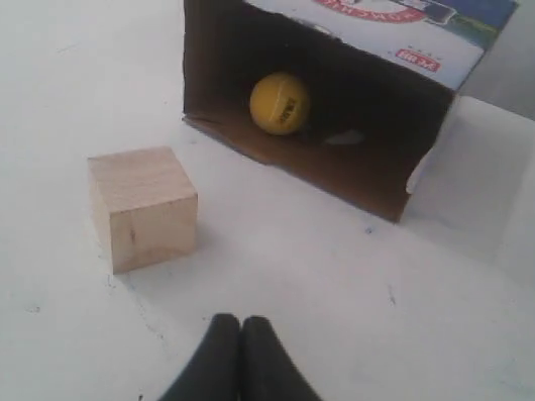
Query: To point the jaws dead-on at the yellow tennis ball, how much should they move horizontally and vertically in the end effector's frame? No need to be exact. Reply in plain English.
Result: Shift 40 mm right and 10 mm up.
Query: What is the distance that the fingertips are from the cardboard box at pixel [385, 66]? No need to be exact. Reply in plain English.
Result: It measures 302 mm.
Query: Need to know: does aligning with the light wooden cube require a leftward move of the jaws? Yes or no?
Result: Yes
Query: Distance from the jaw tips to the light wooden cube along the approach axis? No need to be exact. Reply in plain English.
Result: 215 mm.
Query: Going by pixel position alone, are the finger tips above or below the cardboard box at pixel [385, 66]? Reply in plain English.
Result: The finger tips appear below the cardboard box at pixel [385, 66] in the image.
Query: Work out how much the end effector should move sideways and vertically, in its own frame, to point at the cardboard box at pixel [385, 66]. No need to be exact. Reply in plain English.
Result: Move 108 mm right and 50 mm up.
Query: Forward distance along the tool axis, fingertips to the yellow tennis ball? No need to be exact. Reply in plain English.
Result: I'd say 373 mm.
